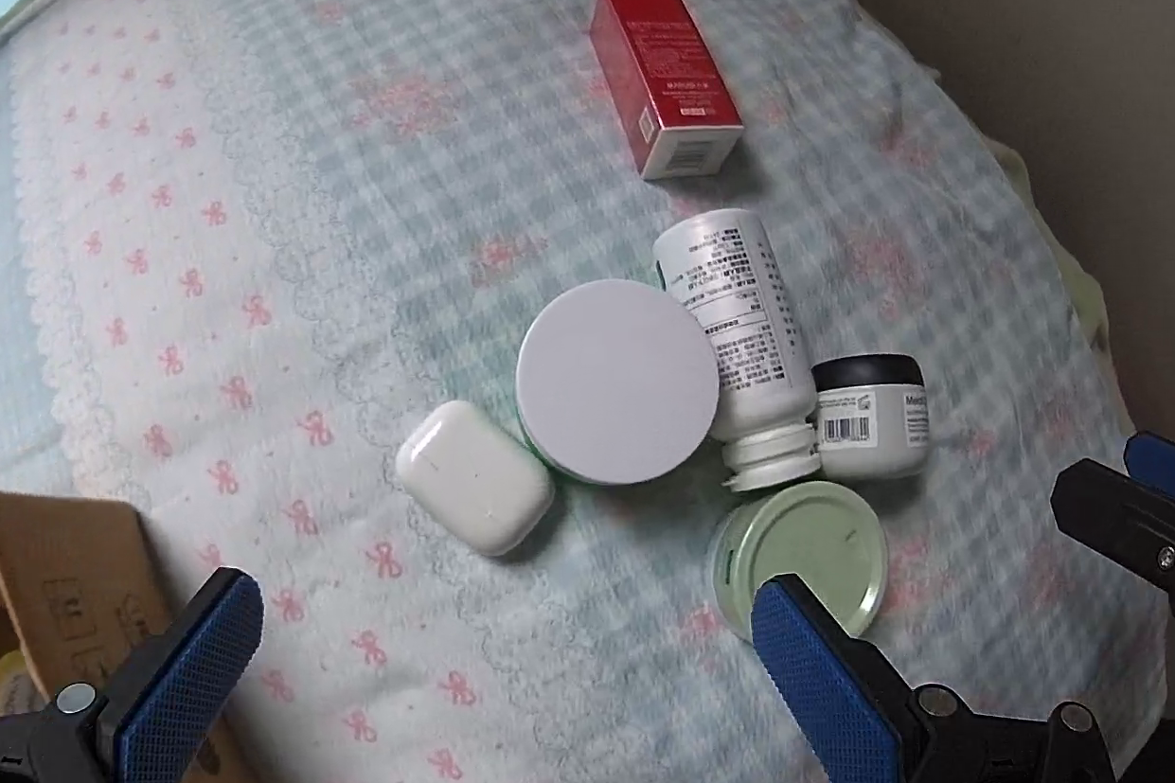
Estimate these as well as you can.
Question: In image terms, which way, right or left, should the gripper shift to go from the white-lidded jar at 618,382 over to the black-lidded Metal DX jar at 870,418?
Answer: Right

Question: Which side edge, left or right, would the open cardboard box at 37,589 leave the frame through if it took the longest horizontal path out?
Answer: Right

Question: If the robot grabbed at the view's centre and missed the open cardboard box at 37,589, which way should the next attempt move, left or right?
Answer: Left

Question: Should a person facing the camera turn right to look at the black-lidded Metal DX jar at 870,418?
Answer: No

